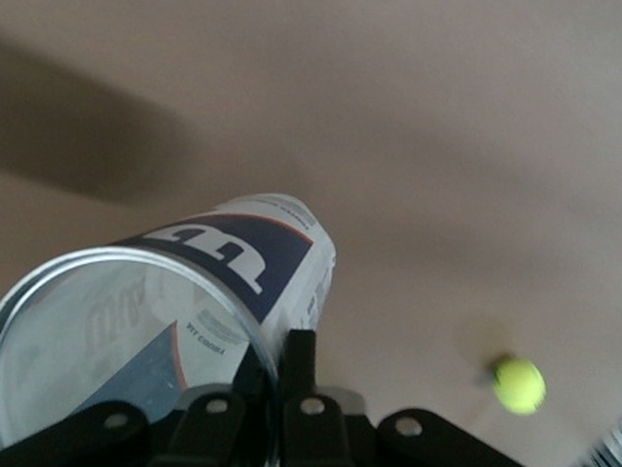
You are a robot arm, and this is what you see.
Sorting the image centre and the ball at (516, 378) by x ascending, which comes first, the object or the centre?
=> the centre
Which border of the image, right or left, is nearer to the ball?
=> right
